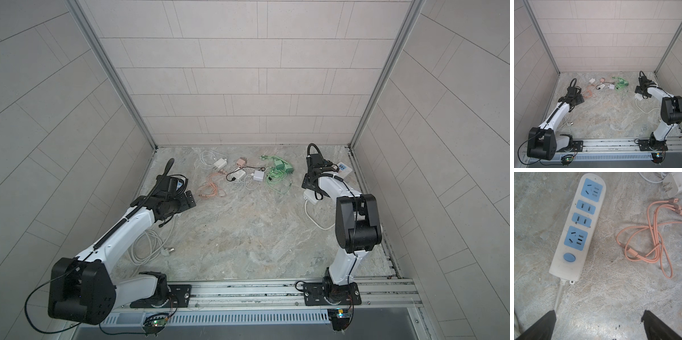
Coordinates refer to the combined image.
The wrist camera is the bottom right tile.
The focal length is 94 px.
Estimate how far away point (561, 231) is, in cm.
19.2
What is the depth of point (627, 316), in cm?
20.7
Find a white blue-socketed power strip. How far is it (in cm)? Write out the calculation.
Location: (577, 230)
Edges: (565, 223), (593, 232)
Span in the image = sqrt((593 - 565)^2 + (232 - 223)^2) = 29 px
True span ≈ 5.1 cm
Distance from the camera = focal length * true span / span in the image = 94 * 5.1 / 29 = 16.5 cm
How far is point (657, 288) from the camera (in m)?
0.222
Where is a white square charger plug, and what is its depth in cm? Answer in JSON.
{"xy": [679, 184], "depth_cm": 21.1}
